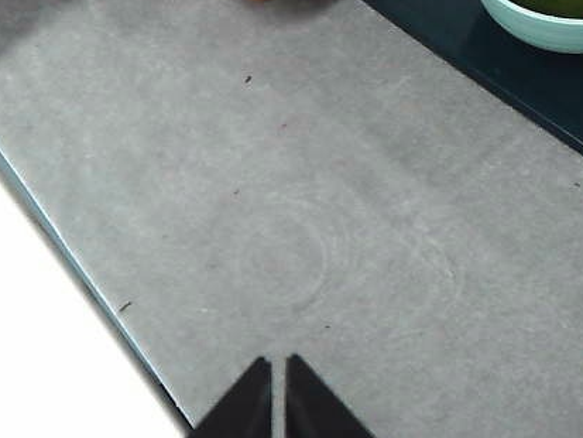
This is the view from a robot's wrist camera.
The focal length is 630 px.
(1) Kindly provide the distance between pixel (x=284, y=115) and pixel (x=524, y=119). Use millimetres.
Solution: 134 mm.
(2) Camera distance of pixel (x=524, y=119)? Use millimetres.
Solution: 343 mm.
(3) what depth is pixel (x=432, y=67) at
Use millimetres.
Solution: 369 mm.
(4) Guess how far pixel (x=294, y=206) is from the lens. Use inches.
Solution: 14 in.
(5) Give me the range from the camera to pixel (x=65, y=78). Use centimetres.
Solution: 44 cm.
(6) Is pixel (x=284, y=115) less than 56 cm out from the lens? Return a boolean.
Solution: True
